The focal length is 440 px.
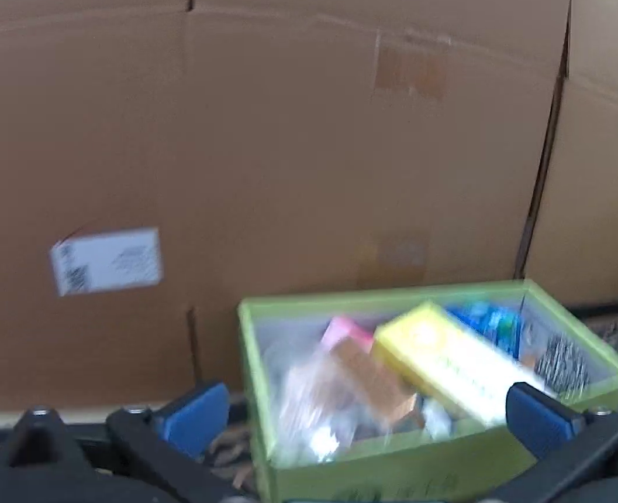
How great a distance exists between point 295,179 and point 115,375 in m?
0.215

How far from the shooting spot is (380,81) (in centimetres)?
30.2

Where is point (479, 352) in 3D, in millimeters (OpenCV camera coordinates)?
(127, 76, 302)

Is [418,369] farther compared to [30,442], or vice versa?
[418,369]

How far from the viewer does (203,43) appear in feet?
0.837

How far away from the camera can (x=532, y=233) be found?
0.412m

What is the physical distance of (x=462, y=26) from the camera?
0.986 feet

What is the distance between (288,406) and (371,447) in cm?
8.2

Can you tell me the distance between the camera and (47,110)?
0.783 feet

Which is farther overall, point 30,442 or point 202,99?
point 202,99

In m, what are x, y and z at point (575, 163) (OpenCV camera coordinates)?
(0.277, -0.098, 0.390)

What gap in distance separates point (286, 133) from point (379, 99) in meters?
0.074

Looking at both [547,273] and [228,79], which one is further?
[547,273]

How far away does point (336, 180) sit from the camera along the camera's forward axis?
0.325 m

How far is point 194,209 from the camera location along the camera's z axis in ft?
0.982

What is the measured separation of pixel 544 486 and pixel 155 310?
30.4cm

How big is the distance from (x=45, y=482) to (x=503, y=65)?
396 millimetres

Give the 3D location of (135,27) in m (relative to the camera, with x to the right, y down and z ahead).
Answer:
(-0.115, -0.142, 0.237)

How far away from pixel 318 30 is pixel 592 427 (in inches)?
11.09

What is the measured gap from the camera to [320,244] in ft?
1.120

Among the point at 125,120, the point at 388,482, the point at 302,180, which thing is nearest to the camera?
the point at 388,482

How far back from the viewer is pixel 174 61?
0.835ft

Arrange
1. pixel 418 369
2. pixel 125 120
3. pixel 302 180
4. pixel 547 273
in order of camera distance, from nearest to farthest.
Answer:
pixel 125 120, pixel 418 369, pixel 302 180, pixel 547 273
